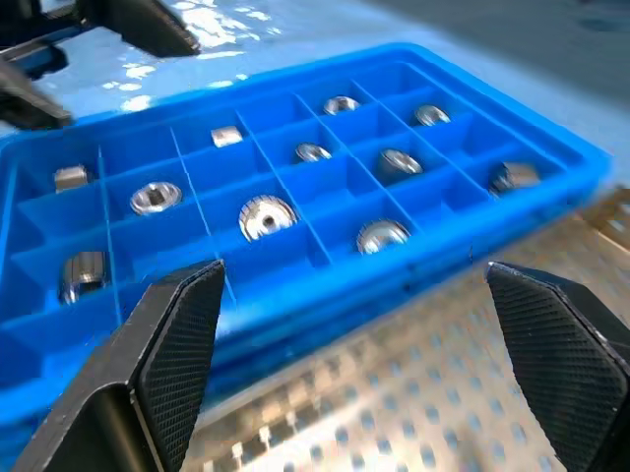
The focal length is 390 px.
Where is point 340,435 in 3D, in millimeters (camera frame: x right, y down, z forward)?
(16, 93, 182)

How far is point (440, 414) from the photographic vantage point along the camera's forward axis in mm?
187

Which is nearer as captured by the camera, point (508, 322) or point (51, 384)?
point (508, 322)

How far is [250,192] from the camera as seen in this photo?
25.4 centimetres

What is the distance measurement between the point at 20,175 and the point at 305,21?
1.531ft

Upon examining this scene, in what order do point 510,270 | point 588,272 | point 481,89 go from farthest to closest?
point 481,89, point 588,272, point 510,270

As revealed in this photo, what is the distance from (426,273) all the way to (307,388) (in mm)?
85

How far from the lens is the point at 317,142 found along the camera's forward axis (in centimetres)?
30.2

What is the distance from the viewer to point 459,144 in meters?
0.30

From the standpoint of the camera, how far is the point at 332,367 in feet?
0.66

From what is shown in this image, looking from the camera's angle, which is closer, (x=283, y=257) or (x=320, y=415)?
(x=320, y=415)

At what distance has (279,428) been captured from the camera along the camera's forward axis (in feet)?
0.61

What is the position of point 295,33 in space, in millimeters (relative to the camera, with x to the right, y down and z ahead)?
(-15, -287, 540)

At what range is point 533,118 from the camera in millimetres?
257

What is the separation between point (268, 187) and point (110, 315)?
0.395 feet

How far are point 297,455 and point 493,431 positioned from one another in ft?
0.31

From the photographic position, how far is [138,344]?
0.06m
